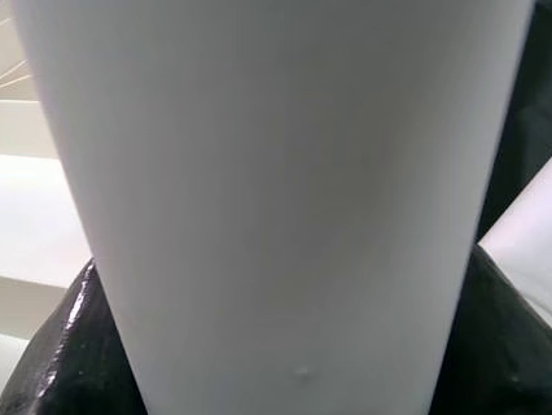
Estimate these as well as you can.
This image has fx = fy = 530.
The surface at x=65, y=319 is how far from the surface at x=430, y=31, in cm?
5.2
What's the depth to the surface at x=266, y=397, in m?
0.055
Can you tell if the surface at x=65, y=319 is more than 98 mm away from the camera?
No.
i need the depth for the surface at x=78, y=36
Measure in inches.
1.9
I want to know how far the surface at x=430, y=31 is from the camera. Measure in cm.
5.0
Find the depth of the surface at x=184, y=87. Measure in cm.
5.0
